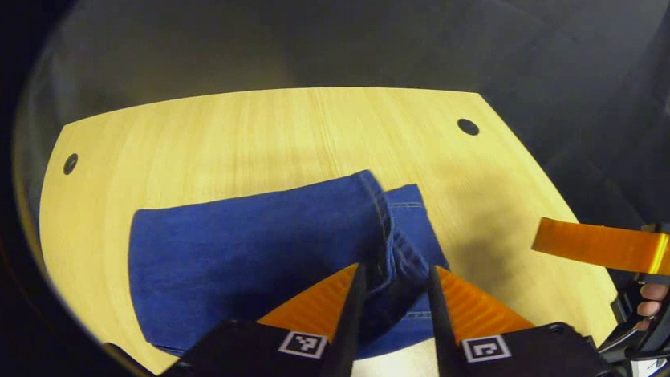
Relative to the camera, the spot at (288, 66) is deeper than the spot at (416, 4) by 11 centimeters.
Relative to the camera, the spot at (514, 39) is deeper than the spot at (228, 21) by 7 centimeters.
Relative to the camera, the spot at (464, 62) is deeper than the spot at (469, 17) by 11 centimeters.
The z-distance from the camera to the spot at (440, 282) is 12 centimeters.
